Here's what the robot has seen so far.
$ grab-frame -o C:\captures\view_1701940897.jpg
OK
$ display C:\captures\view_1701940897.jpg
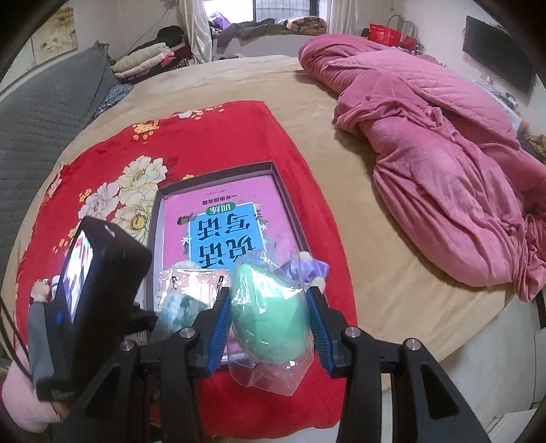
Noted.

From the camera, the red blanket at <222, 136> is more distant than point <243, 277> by 36.5 cm.
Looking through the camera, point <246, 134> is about 46.9 cm away.
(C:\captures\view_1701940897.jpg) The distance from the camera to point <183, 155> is 44.1 cm.
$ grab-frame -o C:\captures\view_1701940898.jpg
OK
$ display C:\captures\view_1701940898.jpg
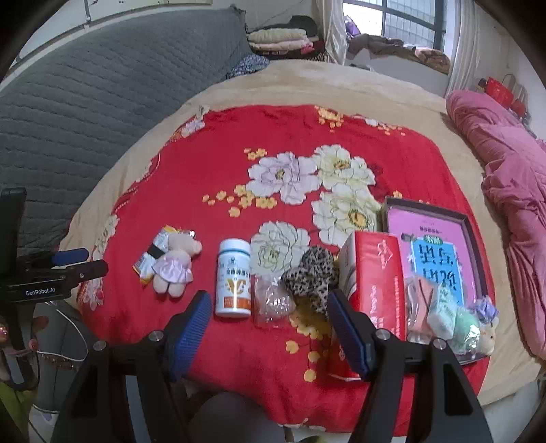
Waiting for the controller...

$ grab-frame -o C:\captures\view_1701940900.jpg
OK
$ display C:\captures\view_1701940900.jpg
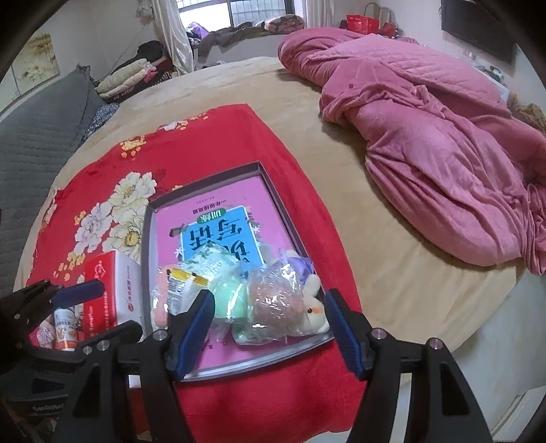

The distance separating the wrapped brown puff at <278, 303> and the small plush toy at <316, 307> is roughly 4.2 cm.
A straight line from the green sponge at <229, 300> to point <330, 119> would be 46.2 cm long.
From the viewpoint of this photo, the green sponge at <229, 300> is 19.9 cm away.
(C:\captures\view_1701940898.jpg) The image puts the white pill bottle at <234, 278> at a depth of 27.4 cm.
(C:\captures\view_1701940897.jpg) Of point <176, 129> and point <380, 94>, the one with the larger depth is point <176, 129>.
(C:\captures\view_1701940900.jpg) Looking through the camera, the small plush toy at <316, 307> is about 18.9 cm away.
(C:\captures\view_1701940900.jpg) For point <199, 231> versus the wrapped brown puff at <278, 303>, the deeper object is point <199, 231>.
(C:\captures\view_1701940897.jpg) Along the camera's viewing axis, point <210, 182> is 36.8 cm out.
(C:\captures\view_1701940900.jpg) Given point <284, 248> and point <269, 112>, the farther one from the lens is point <269, 112>.
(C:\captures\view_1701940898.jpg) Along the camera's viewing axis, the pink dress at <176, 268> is 28.9 cm out.
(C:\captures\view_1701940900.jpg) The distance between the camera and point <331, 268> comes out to 25.7 cm.
